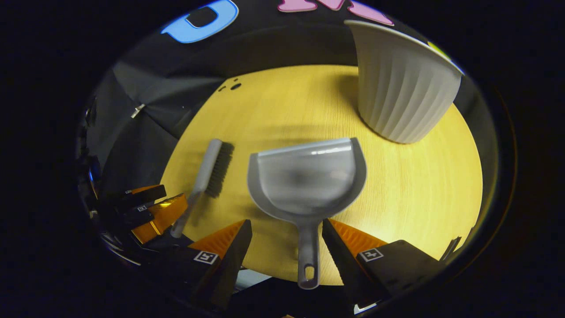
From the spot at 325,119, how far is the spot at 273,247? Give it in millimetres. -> 372
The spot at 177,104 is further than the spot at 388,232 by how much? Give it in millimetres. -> 392
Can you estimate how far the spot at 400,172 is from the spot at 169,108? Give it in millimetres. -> 1069
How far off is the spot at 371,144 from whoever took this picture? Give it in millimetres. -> 293
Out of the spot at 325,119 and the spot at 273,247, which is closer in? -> spot at 273,247
